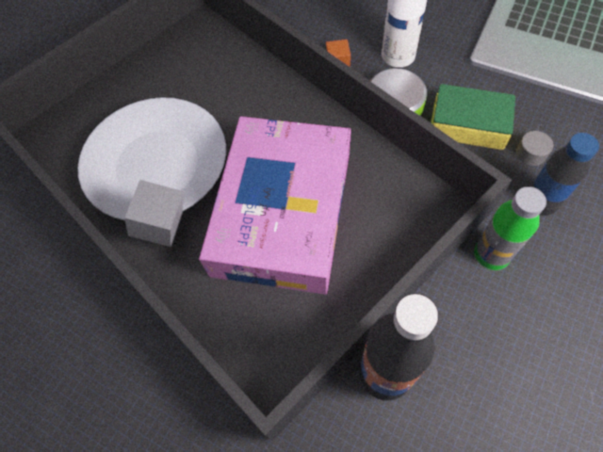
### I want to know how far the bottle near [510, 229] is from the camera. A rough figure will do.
546 mm

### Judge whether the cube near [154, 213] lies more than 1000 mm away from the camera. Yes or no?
no

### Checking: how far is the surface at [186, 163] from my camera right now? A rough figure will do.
720 mm

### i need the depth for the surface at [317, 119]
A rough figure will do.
749 mm

